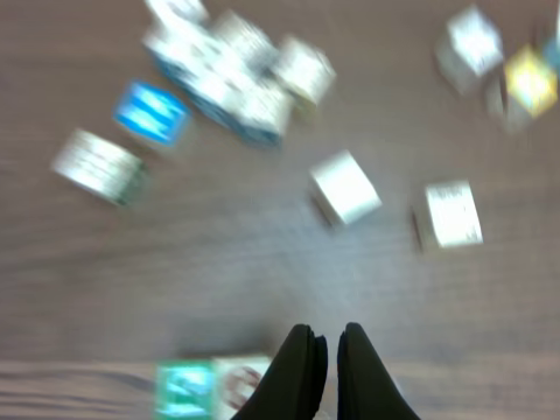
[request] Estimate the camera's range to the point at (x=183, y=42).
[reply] 269 mm
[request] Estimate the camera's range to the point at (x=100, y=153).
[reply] 246 mm
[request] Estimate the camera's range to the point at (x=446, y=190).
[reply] 271 mm
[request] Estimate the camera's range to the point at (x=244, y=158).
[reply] 278 mm
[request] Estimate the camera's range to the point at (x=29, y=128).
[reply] 284 mm
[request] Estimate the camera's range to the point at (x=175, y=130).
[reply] 272 mm
